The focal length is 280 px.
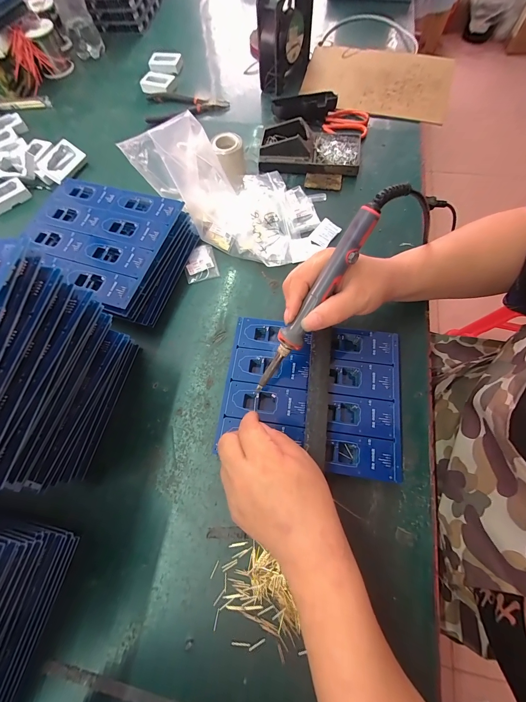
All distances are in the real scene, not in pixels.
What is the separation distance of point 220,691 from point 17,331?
0.344 metres

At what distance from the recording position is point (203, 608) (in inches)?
10.58

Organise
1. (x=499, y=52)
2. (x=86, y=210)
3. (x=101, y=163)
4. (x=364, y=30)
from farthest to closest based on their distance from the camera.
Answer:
(x=499, y=52), (x=364, y=30), (x=101, y=163), (x=86, y=210)

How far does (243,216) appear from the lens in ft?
1.331

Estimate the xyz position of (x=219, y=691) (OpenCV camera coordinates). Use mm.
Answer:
(-38, 298, 247)

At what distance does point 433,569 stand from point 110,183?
27.13 inches

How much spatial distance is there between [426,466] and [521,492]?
0.090 m

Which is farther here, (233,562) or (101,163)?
(101,163)

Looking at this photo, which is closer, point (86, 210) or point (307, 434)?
point (307, 434)

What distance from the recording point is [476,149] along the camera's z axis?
1362mm

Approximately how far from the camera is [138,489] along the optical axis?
1.006ft

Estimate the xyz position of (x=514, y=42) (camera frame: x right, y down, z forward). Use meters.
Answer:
(1.418, -1.737, 1.592)

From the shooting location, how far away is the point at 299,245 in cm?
40.6

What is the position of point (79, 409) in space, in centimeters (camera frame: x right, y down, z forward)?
(-18.5, 5.9, 28.5)

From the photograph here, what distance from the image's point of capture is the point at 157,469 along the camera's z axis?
0.313 metres

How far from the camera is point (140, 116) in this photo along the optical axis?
1.752ft

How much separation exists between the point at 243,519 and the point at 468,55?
2544 millimetres

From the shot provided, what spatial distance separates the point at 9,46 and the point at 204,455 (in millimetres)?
811

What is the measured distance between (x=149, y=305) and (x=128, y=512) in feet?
0.776

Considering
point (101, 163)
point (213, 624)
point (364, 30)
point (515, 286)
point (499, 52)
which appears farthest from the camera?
point (499, 52)

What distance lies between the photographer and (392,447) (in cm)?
29.3

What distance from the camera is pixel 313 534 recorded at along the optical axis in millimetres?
209

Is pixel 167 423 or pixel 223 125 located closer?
pixel 167 423
